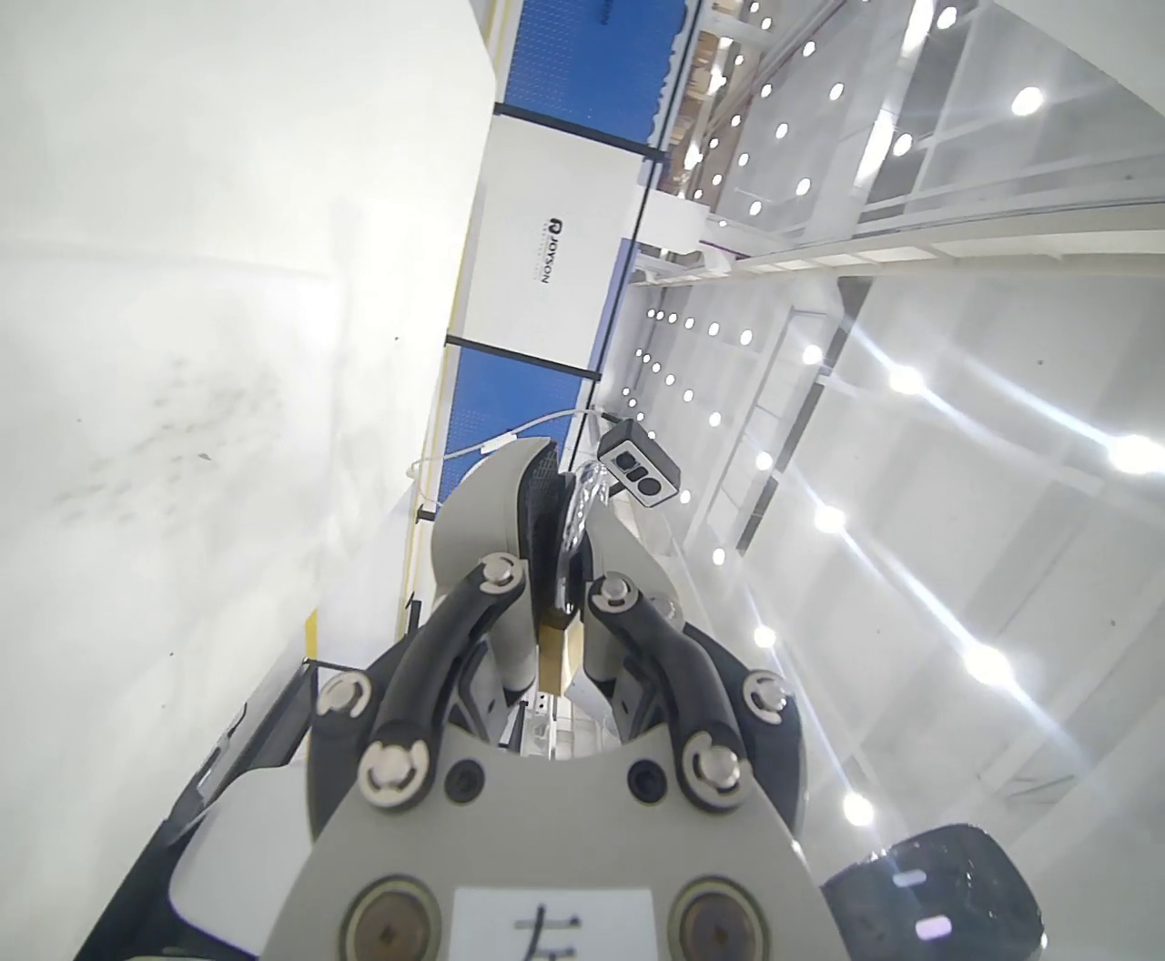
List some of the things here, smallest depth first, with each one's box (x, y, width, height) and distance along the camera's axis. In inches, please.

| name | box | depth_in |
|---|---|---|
| black camera | [598, 420, 83, 88] | 12.7 |
| blue partition panel | [505, 0, 181, 144] | 103.2 |
| white partition panel | [463, 116, 180, 253] | 116.0 |
| blue partition panel | [439, 348, 143, 154] | 137.6 |

